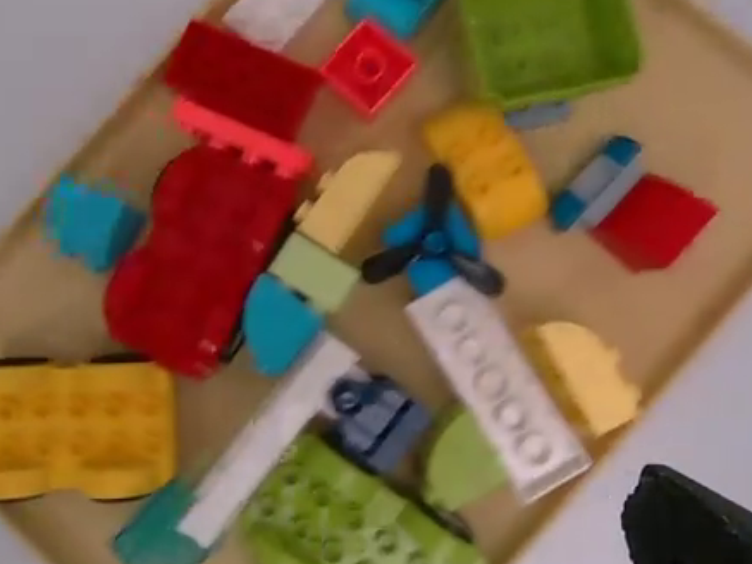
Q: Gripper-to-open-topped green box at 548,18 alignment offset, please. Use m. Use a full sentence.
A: The end effector points straight at the open-topped green box at 548,18 after shifting 0.105 meters to the right and 0.041 meters up.
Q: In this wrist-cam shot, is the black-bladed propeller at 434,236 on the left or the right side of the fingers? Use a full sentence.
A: The black-bladed propeller at 434,236 lies to the gripper's right.
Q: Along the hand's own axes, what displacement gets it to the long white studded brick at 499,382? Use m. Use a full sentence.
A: The TCP reaches the long white studded brick at 499,382 after a tool-frame translation of 0.087 meters to the right, 0.101 meters down and 0.164 meters forward.
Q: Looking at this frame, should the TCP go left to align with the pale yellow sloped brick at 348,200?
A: No
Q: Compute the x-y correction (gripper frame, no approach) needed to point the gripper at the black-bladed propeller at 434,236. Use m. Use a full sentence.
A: Aligning the claw with the black-bladed propeller at 434,236 in the end effector's frame takes 0.059 meters to the right and 0.046 meters down.
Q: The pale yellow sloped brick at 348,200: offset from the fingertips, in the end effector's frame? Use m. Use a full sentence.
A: The TCP reaches the pale yellow sloped brick at 348,200 after a tool-frame translation of 0.022 meters to the right, 0.032 meters down and 0.200 meters forward.
